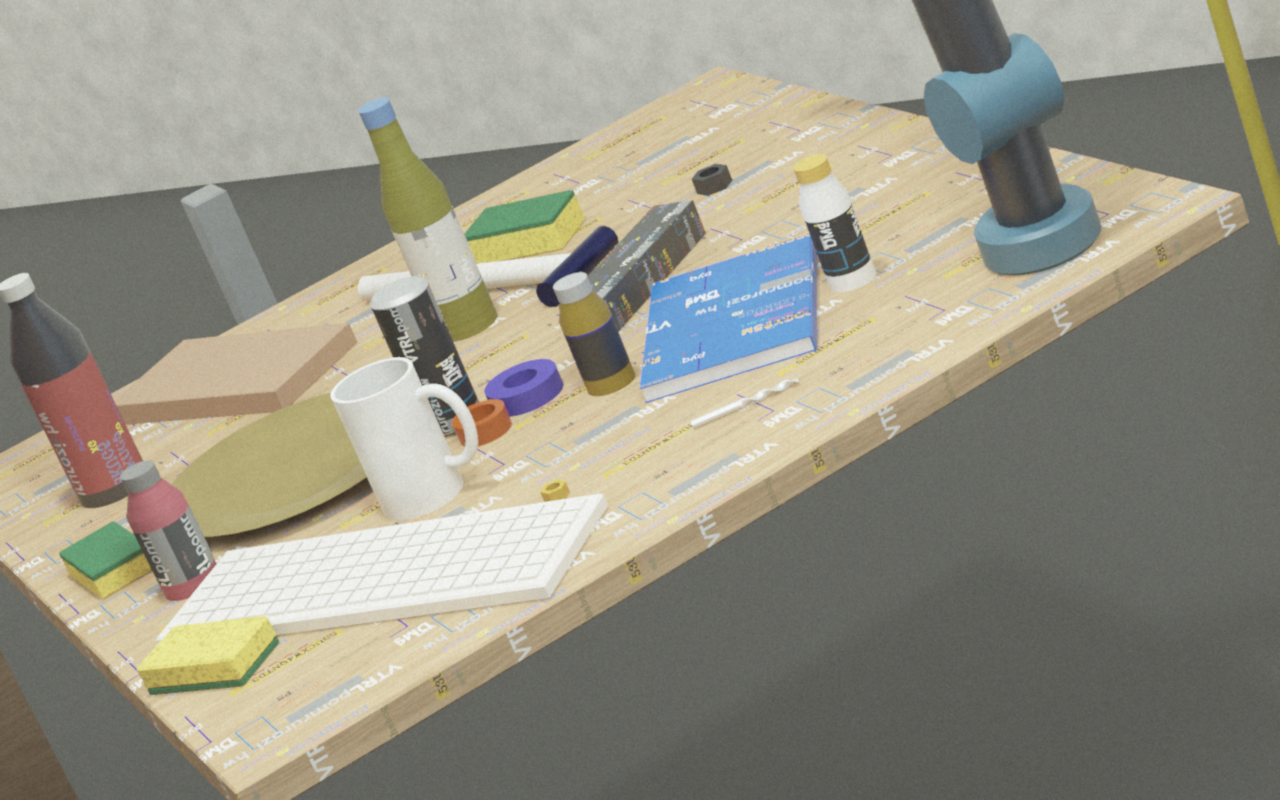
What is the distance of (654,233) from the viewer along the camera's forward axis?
2680 millimetres

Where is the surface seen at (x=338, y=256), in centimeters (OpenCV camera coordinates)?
(-58.4, -27.8, 569.8)

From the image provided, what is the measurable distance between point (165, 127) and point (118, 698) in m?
2.375

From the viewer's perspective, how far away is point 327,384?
9.000 feet

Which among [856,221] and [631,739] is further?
[631,739]

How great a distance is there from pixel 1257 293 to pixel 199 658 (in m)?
2.260

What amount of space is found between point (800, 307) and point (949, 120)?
21.0 centimetres

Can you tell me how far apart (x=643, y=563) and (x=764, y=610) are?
163.5 centimetres

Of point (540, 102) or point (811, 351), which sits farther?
point (540, 102)

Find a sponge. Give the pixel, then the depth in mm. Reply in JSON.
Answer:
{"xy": [208, 655], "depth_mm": 2252}

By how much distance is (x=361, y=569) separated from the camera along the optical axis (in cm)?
231.3

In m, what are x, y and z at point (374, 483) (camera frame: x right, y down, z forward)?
(-0.217, 0.068, 2.407)

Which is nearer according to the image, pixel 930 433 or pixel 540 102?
pixel 930 433

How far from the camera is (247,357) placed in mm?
2817

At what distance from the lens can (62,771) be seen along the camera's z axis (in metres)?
3.774

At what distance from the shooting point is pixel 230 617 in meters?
2.321

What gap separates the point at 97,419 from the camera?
8.681ft

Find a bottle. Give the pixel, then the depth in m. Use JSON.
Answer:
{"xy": [427, 226], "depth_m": 2.674}

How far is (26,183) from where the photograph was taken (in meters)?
6.769
